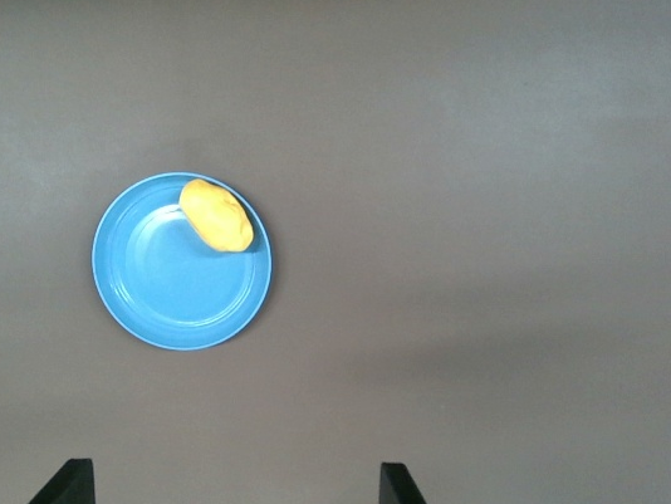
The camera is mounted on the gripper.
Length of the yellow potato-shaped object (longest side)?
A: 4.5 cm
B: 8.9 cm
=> B: 8.9 cm
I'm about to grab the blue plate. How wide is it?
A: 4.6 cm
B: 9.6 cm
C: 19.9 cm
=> C: 19.9 cm
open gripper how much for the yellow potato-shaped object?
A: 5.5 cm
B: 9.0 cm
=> A: 5.5 cm
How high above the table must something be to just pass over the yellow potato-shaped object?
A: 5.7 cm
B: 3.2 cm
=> A: 5.7 cm
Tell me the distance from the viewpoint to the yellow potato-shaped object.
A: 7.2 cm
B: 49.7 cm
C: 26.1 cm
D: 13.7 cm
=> B: 49.7 cm
